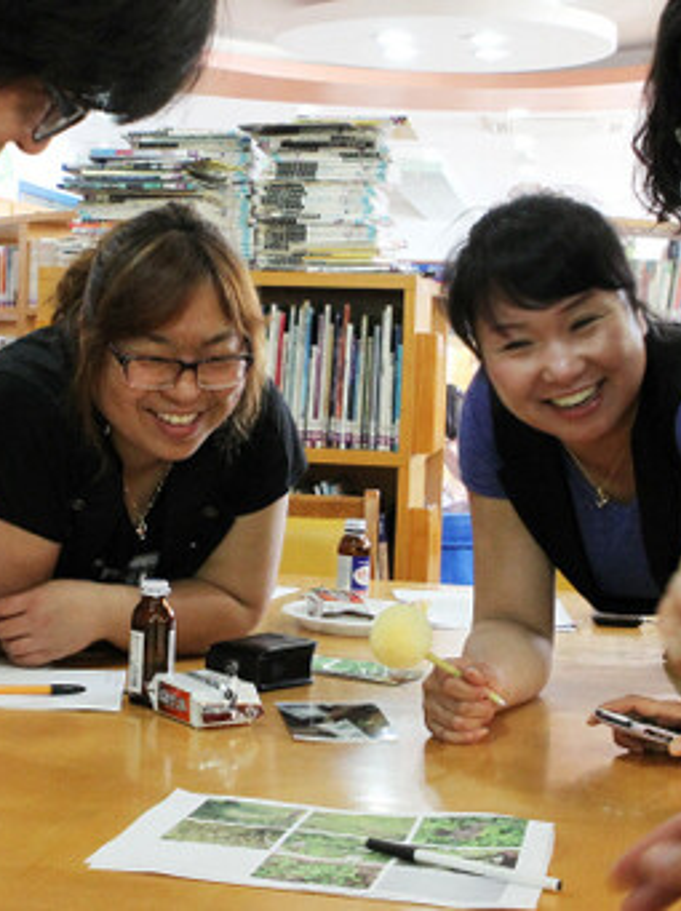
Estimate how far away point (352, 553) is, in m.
2.57
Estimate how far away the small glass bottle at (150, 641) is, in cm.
175.4
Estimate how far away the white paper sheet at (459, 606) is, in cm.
260.2
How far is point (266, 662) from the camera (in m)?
1.89
